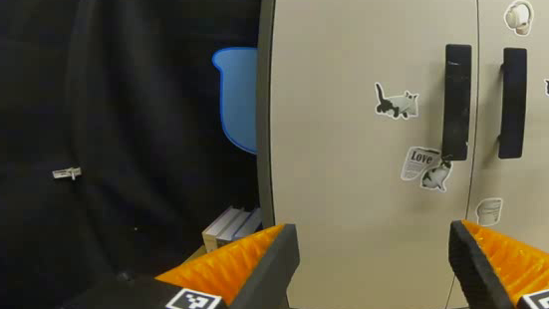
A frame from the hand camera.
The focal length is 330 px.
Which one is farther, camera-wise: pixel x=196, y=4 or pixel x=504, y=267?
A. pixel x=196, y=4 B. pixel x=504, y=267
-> A
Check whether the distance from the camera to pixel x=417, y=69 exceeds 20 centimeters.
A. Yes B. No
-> A
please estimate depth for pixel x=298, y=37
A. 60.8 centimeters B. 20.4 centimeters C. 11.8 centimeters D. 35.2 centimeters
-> D
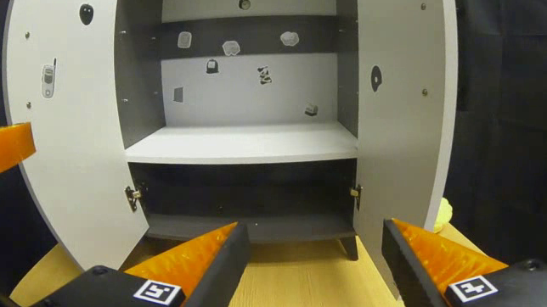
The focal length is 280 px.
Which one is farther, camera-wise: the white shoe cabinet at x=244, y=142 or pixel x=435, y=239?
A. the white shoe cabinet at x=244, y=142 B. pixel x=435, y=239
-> A
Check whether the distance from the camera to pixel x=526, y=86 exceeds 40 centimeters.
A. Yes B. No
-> A
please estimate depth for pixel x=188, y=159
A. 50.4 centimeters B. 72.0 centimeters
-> A
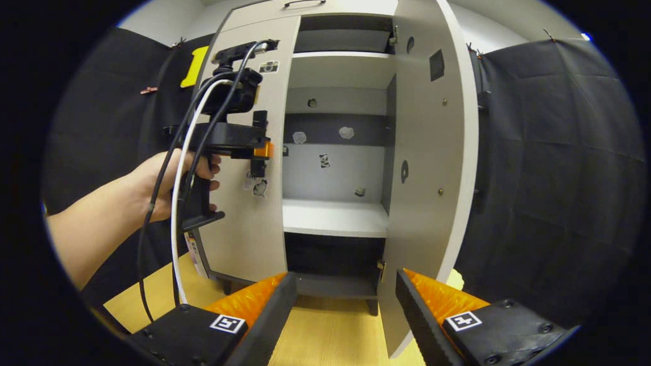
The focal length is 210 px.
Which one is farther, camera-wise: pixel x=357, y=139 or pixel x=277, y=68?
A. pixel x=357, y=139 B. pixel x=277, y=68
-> A
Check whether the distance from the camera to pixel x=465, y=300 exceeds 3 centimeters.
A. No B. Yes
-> B
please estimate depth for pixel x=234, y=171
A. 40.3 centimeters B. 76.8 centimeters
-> A
